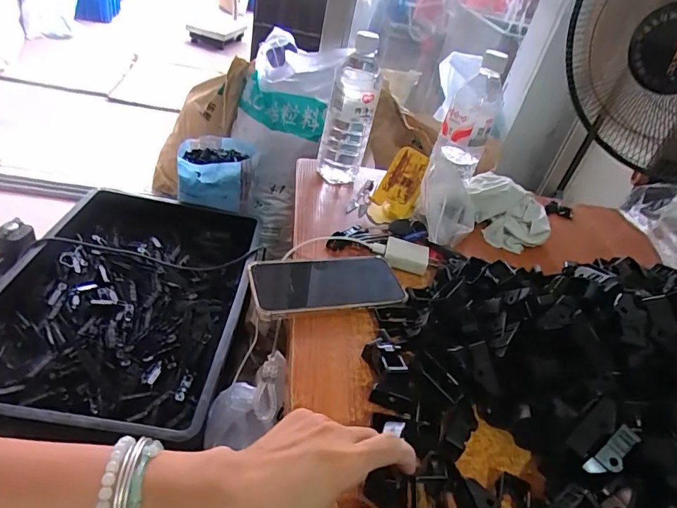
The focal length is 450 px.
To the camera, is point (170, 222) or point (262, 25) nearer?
point (170, 222)

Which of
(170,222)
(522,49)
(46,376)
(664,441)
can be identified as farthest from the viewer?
(522,49)

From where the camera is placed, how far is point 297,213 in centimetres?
58.3

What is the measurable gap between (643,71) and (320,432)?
0.691 metres

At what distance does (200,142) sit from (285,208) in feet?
0.932

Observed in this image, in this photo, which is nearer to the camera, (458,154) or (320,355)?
(320,355)

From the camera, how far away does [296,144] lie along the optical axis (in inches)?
45.49

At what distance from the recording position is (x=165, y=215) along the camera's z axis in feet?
3.513

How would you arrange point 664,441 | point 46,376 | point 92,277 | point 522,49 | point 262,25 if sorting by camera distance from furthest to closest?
point 262,25 → point 522,49 → point 92,277 → point 46,376 → point 664,441

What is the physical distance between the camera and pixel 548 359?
1.210 ft

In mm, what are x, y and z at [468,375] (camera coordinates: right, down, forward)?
(112, 105, 393)

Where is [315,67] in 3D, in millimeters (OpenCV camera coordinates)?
(-62, -505, 1218)

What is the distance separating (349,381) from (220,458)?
14.7cm

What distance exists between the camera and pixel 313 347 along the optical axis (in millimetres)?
428

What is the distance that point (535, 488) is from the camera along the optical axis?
0.364 m

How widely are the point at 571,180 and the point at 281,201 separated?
3.194 feet

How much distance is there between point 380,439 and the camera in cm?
28.7

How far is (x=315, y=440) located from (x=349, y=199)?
1.462 feet

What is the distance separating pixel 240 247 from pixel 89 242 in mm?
327

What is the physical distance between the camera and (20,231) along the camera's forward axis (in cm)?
97.5

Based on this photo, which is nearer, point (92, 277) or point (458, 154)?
point (458, 154)

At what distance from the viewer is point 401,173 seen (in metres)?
0.604

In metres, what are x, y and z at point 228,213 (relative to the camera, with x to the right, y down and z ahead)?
(-0.267, -0.099, 1.086)
